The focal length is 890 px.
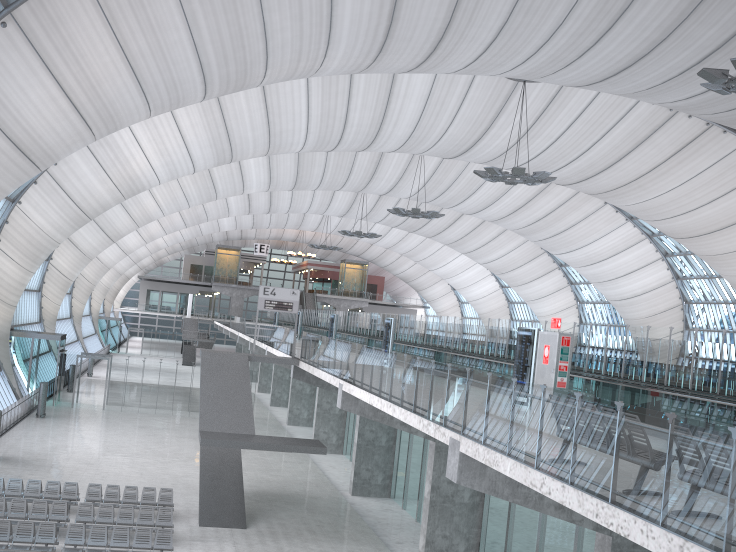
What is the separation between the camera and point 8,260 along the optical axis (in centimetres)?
4430

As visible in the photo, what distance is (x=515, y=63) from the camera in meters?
33.6

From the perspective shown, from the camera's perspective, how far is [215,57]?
92.9 feet

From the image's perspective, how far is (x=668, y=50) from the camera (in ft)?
104

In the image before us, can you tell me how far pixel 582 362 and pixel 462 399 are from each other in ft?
35.3

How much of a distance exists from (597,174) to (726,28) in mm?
21500

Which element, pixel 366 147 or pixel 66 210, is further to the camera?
pixel 366 147

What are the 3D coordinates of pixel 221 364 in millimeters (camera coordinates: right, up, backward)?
(-5093, -3075, -30567)

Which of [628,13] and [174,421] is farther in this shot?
[174,421]

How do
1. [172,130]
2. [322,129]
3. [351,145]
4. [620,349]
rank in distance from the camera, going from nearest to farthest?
[620,349] < [172,130] < [322,129] < [351,145]

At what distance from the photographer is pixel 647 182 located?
169ft

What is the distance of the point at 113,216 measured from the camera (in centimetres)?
6239

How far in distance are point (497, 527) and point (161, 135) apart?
28.1 m

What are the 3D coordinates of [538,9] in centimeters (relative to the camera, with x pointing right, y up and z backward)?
(552, 863, -2937)

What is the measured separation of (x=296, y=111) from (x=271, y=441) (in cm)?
2387

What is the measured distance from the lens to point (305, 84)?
143 ft

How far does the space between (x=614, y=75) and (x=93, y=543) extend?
2502cm

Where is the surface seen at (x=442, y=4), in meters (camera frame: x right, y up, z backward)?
(2.35, 8.59, -28.60)

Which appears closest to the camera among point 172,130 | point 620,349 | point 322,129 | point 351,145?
point 620,349

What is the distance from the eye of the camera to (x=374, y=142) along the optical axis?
50.1 metres

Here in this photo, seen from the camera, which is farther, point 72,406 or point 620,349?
point 72,406

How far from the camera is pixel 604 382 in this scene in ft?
63.6

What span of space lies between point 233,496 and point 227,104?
22.0 meters
